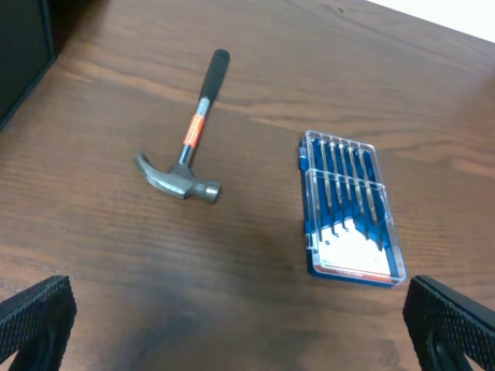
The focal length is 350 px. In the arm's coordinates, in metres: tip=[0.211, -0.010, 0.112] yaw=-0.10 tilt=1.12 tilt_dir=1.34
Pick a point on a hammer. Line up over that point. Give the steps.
Hammer: at (188, 145)
Spot straight below the gripper: below the image
Error right in the image ≈ -0.011 m
Error up in the image ≈ 0.156 m
Image right, in the arm's axes = (cos(yaw), sin(yaw)) = (cos(-0.10), sin(-0.10)) = (0.995, -0.100)
Image up, in the arm's axes = (-sin(yaw), cos(yaw)) = (0.100, 0.995)
Move = error right × image right + error up × image up = -0.011 × (0.995, -0.100) + 0.156 × (0.100, 0.995) = (0.005, 0.156) m
New position = tip + move = (0.211, -0.010) + (0.005, 0.156) = (0.216, 0.146) m
Length of the move = √(0.005² + 0.156²) = 0.156 m
Already lined up (within 0.02 m)? 0.156 ≥ 0.02, so no
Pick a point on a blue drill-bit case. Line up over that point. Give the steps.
Blue drill-bit case: at (350, 208)
Spot straight below the gripper: below the image
Error right in the image ≈ 0.123 m
Error up in the image ≈ 0.124 m
Image right, in the arm's axes = (cos(yaw), sin(yaw)) = (cos(-0.10), sin(-0.10)) = (0.995, -0.100)
Image up, in the arm's axes = (-sin(yaw), cos(yaw)) = (0.100, 0.995)
Move = error right × image right + error up × image up = 0.123 × (0.995, -0.100) + 0.124 × (0.100, 0.995) = (0.135, 0.111) m
New position = tip + move = (0.211, -0.010) + (0.135, 0.111) = (0.346, 0.101) m
Length of the move = √(0.135² + 0.111²) = 0.175 m
Already lined up (within 0.02 m)? 0.175 ≥ 0.02, so no
